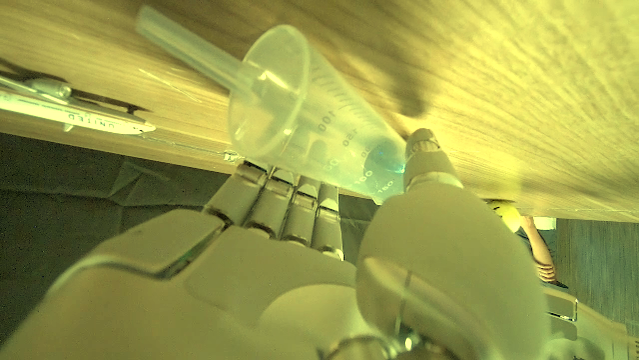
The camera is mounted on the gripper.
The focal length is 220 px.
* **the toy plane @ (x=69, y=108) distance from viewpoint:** 16.7 cm
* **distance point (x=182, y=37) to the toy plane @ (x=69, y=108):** 14.7 cm
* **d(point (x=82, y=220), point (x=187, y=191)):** 20.0 cm
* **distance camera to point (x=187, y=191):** 54.9 cm
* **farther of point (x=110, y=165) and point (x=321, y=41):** point (x=110, y=165)
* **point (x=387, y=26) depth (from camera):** 7.9 cm
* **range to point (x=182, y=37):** 9.6 cm
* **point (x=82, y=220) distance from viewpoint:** 47.2 cm
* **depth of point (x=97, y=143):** 38.7 cm
